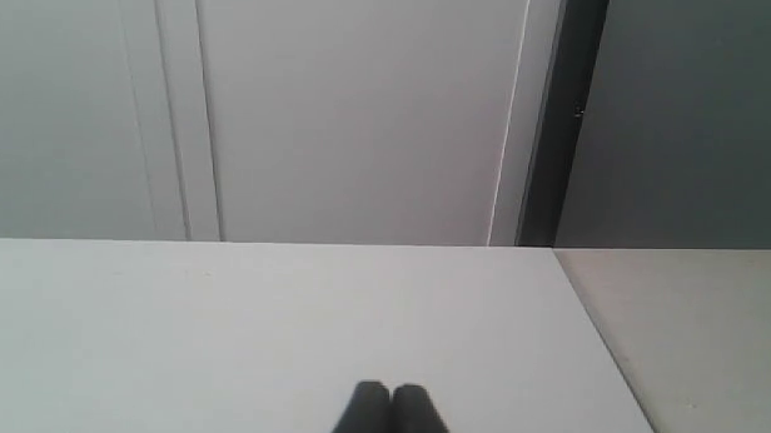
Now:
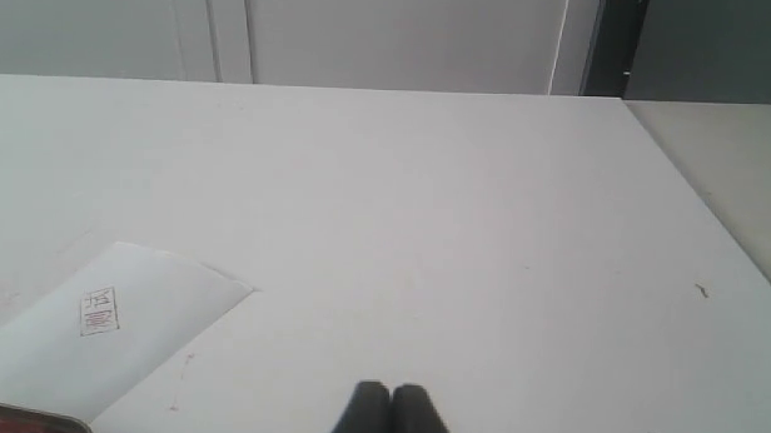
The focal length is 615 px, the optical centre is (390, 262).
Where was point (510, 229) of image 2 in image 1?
[451, 413]
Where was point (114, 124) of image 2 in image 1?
[85, 303]
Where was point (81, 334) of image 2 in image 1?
out of view
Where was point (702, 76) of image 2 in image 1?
[625, 206]
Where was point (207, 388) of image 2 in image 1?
out of view
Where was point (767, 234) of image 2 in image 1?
[674, 405]
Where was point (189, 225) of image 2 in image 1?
[160, 427]
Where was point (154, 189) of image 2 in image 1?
[126, 384]
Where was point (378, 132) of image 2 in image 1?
[333, 299]
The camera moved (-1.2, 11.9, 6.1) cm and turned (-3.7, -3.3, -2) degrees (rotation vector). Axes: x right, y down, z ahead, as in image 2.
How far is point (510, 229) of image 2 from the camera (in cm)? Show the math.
Match in image 1: (451, 413)
Lens distortion: small
Corrected for the turn = (451, 413) rotated by (3.7, 3.3, 2) degrees = (481, 375)
Disparity in y = 375 − 229 = 146 px
Pixels from centre = 375 − 262 = 113 px
Depth = (focal length × move down − pixels from centre × move ahead) ÷ disparity = (615 × 11.9 − 113 × 6.1) ÷ 146 = (7318.5 − 689.3) ÷ 146 = 6629.2 ÷ 146 = 45.4 cm
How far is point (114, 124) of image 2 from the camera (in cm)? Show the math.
Match in image 1: (85, 303)
Lens distortion: small
Corrected for the turn = (85, 303) rotated by (3.7, 3.3, 2) degrees = (128, 253)
Disparity in y = 253 − 124 = 129 px
Pixels from centre = 253 − 262 = -9 px
Depth = (focal length × move down − pixels from centre × move ahead) ÷ disparity = (615 × 11.9 − (-9) × 6.1) ÷ 129 = (7318.5 − (-54.9)) ÷ 129 = 7373.4 ÷ 129 = 57.2 cm
